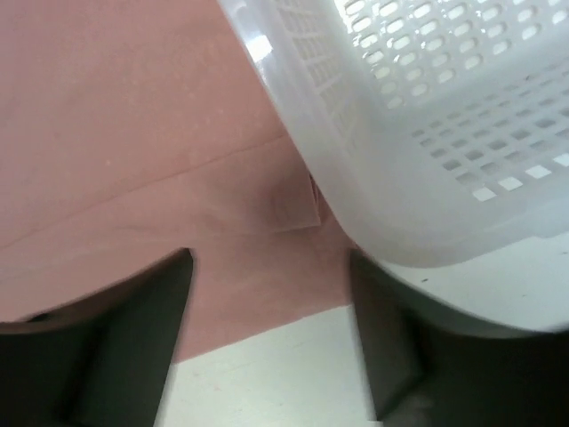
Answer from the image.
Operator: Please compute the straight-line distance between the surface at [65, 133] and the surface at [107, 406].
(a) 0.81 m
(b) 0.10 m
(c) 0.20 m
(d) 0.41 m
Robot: c
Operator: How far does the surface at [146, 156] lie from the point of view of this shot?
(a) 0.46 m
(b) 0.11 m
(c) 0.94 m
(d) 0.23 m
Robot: d
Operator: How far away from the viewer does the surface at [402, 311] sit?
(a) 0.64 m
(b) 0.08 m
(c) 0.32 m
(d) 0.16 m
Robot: b
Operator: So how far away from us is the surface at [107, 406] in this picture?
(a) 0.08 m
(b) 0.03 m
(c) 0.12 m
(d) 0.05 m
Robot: a
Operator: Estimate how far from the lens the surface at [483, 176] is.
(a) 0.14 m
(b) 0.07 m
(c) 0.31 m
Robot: a
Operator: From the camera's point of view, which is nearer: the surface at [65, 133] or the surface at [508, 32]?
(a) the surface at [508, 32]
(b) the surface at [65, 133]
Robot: a
